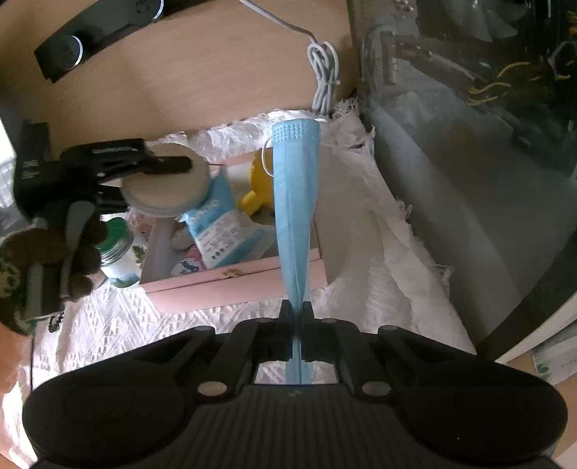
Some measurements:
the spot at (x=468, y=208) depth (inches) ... 6.5
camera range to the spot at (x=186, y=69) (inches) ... 14.2
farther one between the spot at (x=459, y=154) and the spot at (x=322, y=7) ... spot at (x=322, y=7)
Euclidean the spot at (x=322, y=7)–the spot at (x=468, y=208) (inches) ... 13.9
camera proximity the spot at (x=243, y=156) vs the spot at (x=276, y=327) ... spot at (x=276, y=327)
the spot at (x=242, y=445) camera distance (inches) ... 1.6
